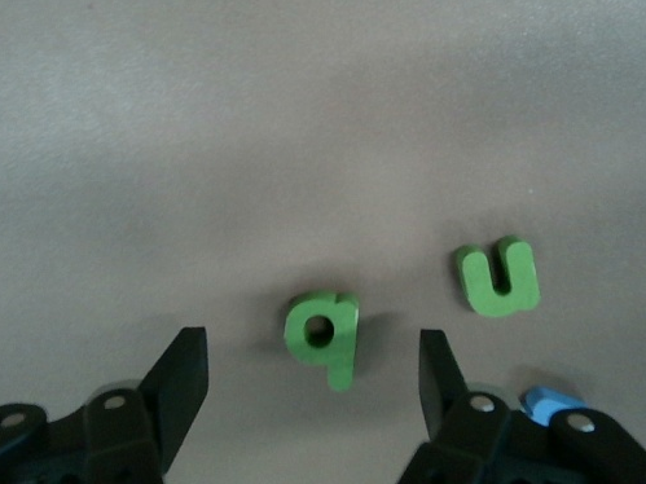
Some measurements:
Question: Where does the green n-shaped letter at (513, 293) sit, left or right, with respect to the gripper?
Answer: right

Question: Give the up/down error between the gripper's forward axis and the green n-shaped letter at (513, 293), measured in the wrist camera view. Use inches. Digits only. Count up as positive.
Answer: 1.0

